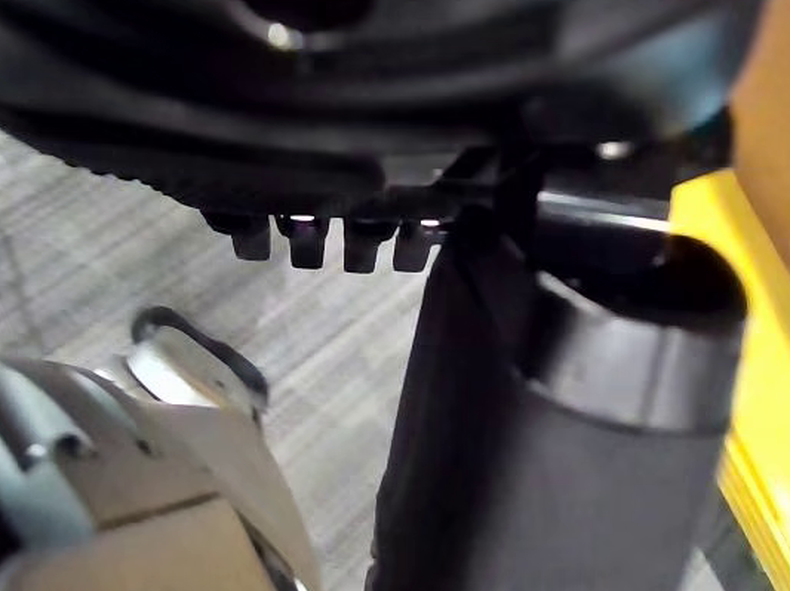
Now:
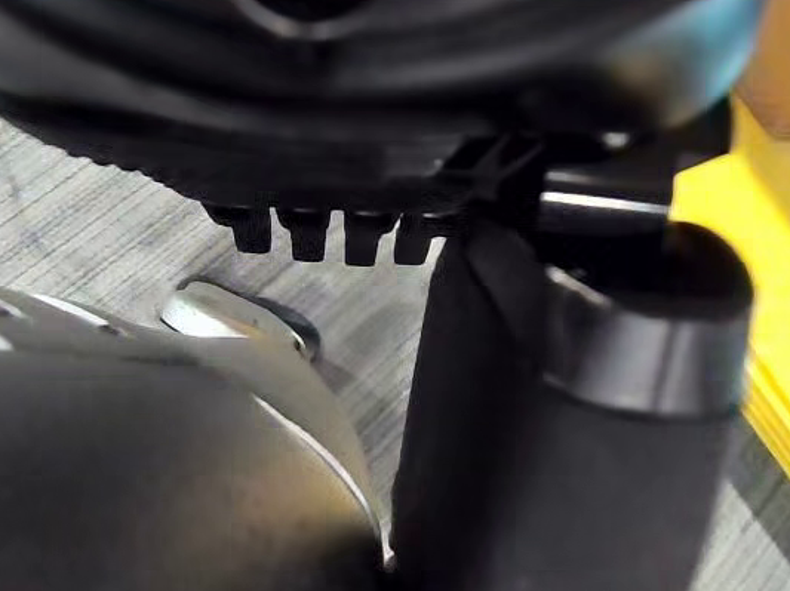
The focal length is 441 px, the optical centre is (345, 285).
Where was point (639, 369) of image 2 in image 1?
moved
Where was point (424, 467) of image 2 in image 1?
on the gripper
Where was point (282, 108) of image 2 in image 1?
on the gripper
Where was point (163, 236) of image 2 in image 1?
[227, 290]
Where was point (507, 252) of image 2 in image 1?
on the gripper
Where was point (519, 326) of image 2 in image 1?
on the gripper
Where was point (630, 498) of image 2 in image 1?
moved
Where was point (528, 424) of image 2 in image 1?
on the gripper
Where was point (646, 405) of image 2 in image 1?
moved
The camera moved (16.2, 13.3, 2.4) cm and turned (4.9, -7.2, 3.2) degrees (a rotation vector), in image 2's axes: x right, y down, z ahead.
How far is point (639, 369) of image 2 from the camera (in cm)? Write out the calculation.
Match in image 1: it moved, so can't triangulate
Estimated depth ≈ 4.3 cm
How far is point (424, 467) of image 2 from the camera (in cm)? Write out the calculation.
Match in image 1: it moves with the camera, so can't triangulate
Estimated depth ≈ 6.7 cm
